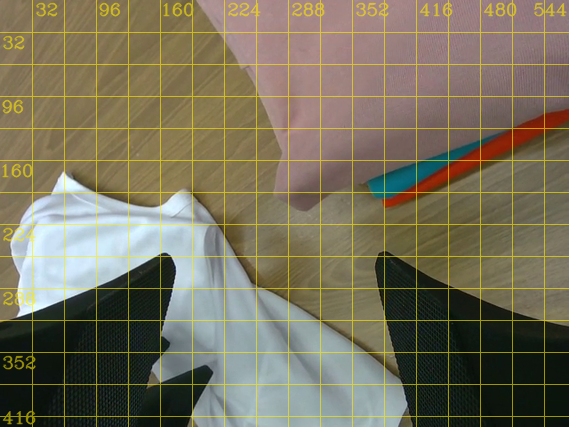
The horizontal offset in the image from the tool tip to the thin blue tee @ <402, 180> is 2.7 in to the right.
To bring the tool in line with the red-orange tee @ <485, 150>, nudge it right.
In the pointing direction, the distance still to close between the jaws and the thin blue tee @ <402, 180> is 2.2 in.
